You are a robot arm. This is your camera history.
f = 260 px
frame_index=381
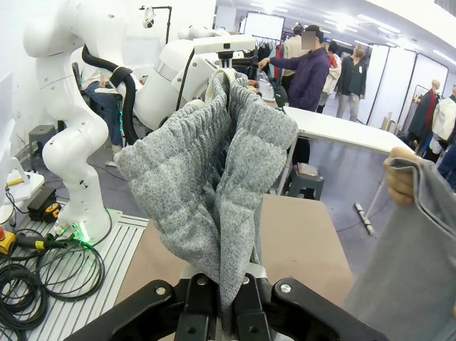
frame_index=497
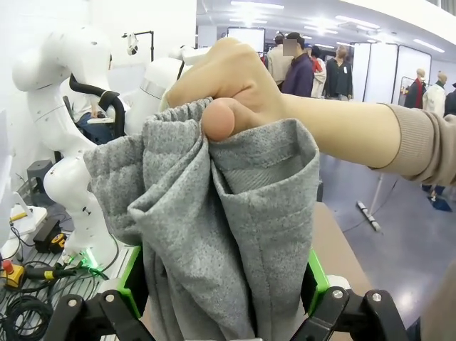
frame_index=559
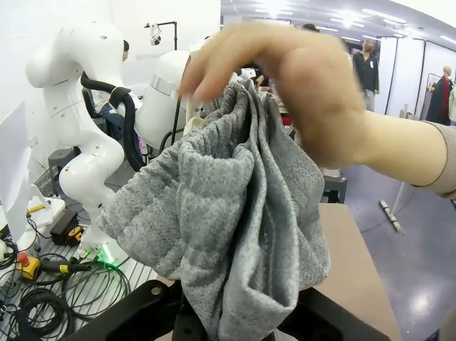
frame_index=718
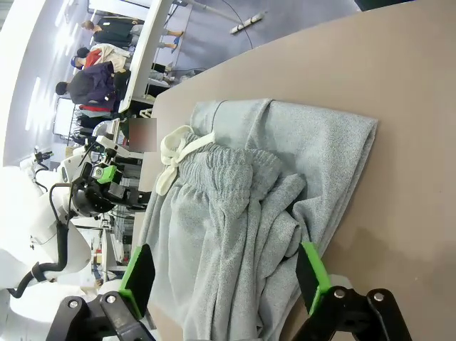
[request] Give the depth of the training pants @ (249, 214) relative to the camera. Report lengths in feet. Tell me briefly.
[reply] The training pants @ (249, 214) sit 0.7 ft from the camera.
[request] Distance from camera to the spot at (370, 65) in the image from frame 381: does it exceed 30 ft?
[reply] No.
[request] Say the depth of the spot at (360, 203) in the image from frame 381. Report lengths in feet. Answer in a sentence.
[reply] From the lens, the spot at (360, 203) in the image from frame 381 is about 8.2 ft away.
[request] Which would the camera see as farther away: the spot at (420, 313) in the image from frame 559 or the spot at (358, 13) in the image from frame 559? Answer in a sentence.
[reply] As for the spot at (420, 313) in the image from frame 559 and the spot at (358, 13) in the image from frame 559, the farther away is the spot at (358, 13) in the image from frame 559.
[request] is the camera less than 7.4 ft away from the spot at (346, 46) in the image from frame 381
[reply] No.
